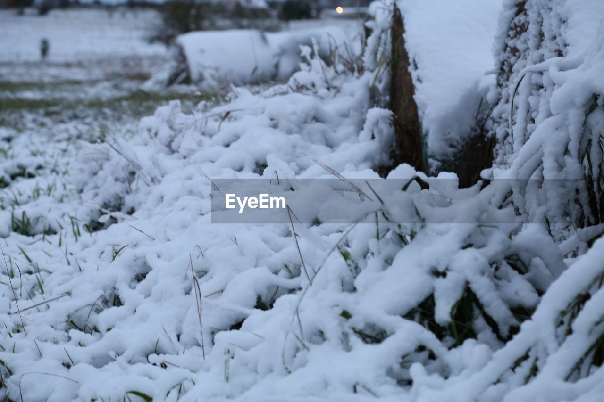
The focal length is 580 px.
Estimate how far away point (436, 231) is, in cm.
78.2
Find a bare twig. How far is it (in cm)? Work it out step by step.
Location: (198, 303)
Edge pixels: (190, 254), (205, 359)
Apparent size = sqrt((205 - 190)^2 + (359 - 254)^2) = 106 px
True size: about 17.0 cm
Distance from the camera = focal length * true size / apparent size = 580 * 17.0 / 106 = 93.0 cm
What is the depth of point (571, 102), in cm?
79.2
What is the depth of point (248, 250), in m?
0.98
